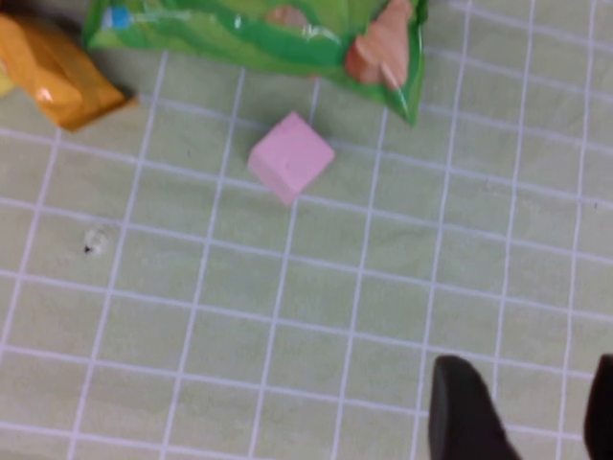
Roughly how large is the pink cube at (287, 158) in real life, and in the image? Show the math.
Physical size ≈ 4.4 cm
Edge pixels: (263, 183), (314, 132)
Size in pixels = √((314 - 263)² + (183 - 132)²) = 72 px
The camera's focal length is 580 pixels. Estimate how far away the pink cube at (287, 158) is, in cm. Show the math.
Distance from the camera = focal length · physical size / size in pixels = 580 · 4.4 / 72 = 35.4 cm
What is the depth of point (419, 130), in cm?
38.6
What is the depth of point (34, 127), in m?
0.34
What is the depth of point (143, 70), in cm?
35.6
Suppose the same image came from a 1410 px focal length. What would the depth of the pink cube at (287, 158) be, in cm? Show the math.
Distance from the camera = focal length · physical size / size in pixels = 1410 · 4.4 / 72 = 86.2 cm
